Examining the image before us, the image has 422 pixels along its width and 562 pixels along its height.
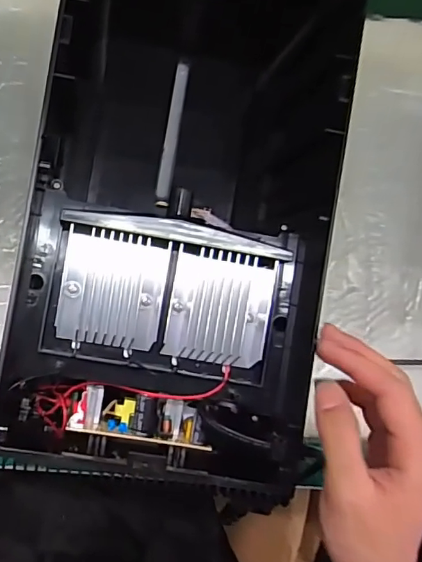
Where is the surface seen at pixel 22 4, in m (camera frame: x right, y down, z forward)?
(-0.167, -0.245, 0.423)

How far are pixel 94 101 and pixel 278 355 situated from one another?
250 mm

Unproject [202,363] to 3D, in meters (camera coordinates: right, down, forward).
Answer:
(-0.008, 0.058, 0.357)

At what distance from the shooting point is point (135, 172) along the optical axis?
0.436 m

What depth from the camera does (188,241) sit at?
1.078 ft

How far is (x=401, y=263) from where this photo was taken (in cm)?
50.0

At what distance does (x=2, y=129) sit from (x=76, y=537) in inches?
14.20

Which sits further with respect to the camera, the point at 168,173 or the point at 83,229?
the point at 168,173

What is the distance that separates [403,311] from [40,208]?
34.6cm

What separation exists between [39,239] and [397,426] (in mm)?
239

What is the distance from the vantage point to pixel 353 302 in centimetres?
48.9

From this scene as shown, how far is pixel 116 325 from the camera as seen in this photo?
34.0cm

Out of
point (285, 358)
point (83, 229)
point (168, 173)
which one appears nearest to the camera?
point (83, 229)

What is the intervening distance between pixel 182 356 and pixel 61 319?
0.087m

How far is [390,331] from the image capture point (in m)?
0.499

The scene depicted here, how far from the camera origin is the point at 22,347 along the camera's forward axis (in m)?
0.324

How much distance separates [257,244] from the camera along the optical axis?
1.100 feet

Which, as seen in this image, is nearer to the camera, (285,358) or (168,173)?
(285,358)

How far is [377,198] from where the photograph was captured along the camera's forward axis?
505 mm

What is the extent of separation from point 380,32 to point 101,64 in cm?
26.4

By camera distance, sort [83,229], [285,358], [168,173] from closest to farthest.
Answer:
[83,229]
[285,358]
[168,173]

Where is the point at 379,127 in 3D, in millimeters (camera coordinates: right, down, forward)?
(151, -143, 502)
